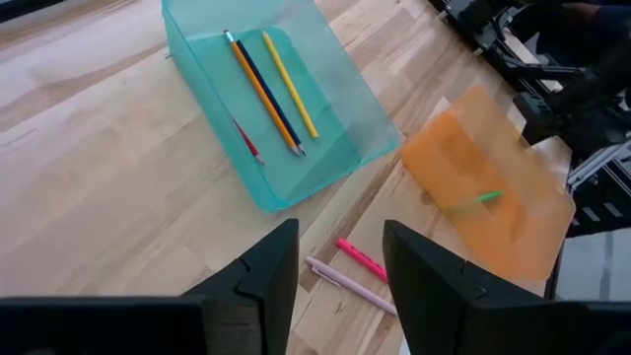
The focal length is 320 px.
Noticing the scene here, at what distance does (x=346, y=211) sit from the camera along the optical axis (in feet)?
1.319

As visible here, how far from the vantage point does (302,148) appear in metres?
0.402

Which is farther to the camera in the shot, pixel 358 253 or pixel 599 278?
pixel 599 278

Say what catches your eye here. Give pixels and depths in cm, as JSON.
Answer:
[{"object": "yellow stick", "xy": [288, 83], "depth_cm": 42.8}]

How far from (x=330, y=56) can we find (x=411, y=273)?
0.393 metres

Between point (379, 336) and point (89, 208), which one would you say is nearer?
point (89, 208)

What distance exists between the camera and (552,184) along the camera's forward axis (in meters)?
0.527

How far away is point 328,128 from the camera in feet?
1.430

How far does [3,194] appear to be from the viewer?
0.266 m

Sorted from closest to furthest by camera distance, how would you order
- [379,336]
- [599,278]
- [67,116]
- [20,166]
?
1. [20,166]
2. [67,116]
3. [379,336]
4. [599,278]

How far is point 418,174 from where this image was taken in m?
0.471

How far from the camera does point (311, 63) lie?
45.2 cm

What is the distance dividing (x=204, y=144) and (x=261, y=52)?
16.2 centimetres

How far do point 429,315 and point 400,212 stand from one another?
37.5cm

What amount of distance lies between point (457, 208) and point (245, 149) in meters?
0.311

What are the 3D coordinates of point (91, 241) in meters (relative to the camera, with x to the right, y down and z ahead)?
(-0.202, 0.054, 0.281)

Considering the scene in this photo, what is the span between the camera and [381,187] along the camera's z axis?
43.9 cm

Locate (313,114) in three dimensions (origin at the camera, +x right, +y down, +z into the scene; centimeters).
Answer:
(-0.7, -8.8, 43.2)
